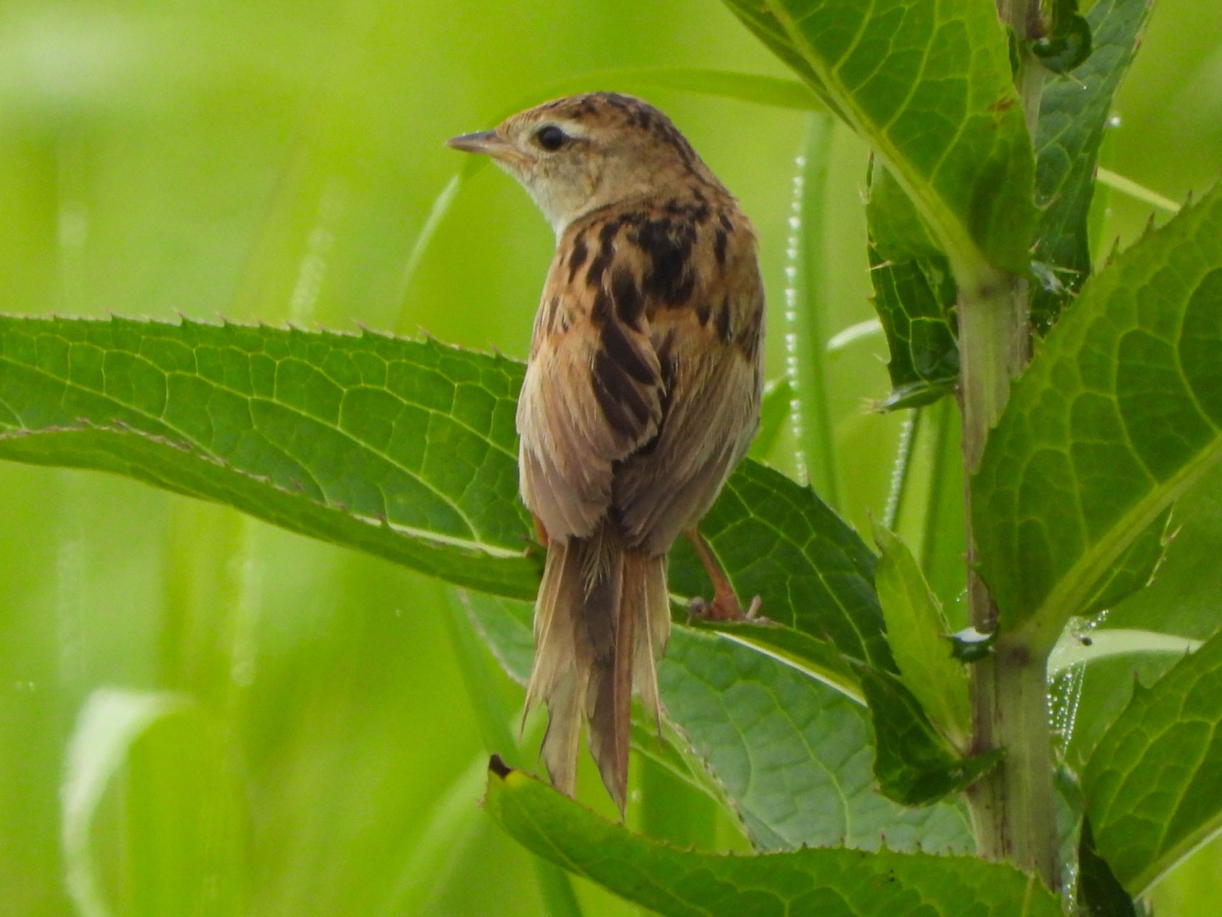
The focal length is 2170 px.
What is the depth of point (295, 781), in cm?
42.4
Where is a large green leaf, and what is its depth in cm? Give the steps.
Position in the image: (759, 742)
Endpoints: (473, 596), (972, 849)
Span in pixels = √((972 - 473)² + (849 - 596)²) = 559 px
Physical span ≈ 8.7 cm
Depth = focal length · physical span / span in pixels = 2170 · 8.7 / 559 = 33.8 cm
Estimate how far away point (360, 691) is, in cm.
44.6
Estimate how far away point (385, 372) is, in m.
0.306
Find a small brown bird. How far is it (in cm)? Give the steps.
Position in the image: (626, 396)
Endpoints: (621, 812), (635, 103)
Span in pixels = √((635 - 621)² + (812 - 103)²) = 709 px
Physical span ≈ 11.8 cm
Depth = focal length · physical span / span in pixels = 2170 · 11.8 / 709 = 36.1 cm
